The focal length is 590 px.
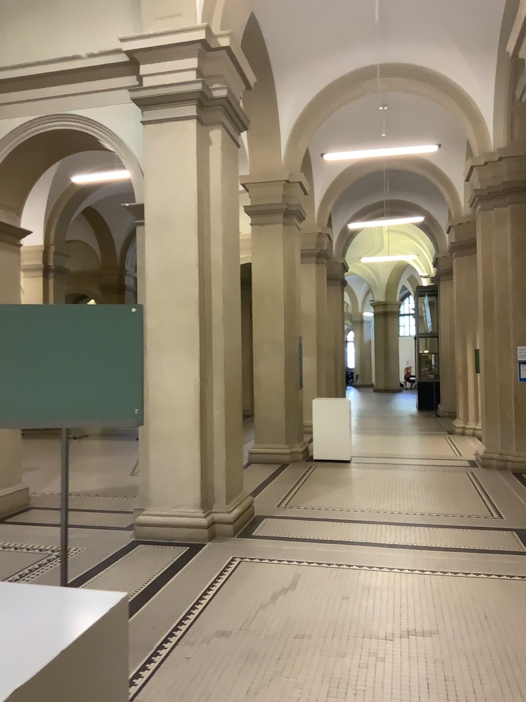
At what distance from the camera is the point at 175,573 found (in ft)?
14.4

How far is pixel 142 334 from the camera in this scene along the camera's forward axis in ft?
6.57

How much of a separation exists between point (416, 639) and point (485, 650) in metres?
0.37

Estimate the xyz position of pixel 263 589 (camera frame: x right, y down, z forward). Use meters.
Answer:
(0.01, 1.72, 4.11)

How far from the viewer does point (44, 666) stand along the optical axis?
1.23 meters

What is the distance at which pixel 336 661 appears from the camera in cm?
314

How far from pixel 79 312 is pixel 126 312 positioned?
150 millimetres

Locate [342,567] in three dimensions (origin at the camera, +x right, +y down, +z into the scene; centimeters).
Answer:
(62, 173, 452)

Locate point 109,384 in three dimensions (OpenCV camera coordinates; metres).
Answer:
(-0.50, 0.13, 1.93)

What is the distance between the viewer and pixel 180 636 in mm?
3434

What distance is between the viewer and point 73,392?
75.8 inches

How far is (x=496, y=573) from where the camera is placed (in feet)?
14.3

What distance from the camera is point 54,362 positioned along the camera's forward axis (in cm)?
192

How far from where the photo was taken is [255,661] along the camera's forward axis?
3152 mm
